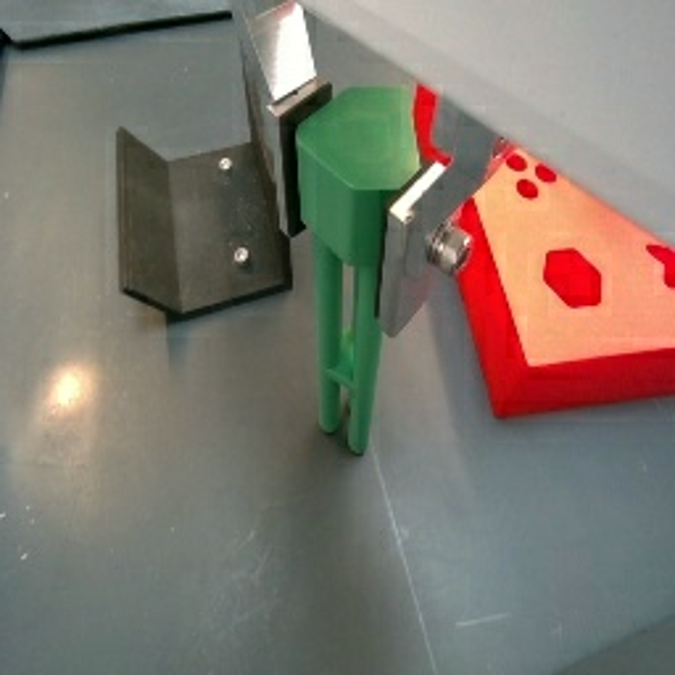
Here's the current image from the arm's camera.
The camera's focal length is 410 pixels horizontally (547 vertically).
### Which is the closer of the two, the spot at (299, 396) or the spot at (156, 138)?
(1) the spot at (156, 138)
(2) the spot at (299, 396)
(2)

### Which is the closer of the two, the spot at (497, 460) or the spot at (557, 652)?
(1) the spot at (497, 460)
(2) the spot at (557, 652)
(2)

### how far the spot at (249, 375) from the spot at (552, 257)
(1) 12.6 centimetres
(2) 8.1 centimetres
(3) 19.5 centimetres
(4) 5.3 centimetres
(3)

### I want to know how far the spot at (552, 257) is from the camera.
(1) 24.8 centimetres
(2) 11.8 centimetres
(1)

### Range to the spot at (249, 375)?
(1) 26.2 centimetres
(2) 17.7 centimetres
(1)

